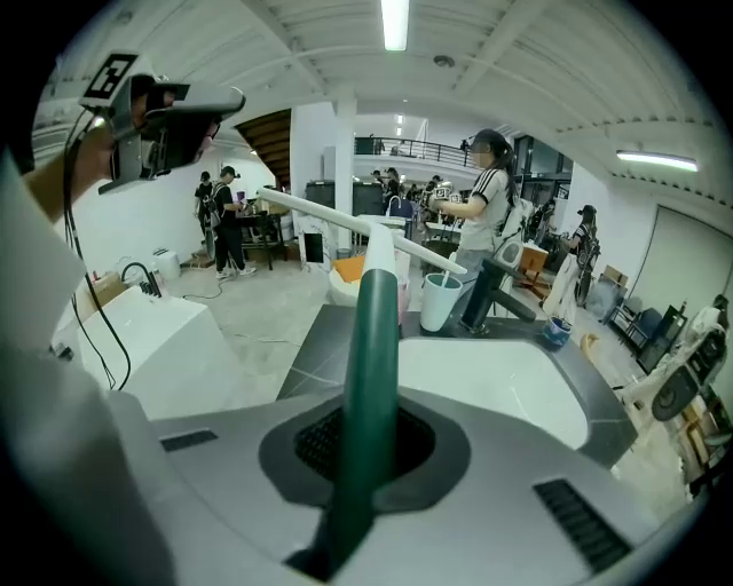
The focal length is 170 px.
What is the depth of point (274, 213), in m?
2.59
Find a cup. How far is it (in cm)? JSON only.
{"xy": [439, 300], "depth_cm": 34.5}
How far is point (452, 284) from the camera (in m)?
0.37
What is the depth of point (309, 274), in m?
2.53
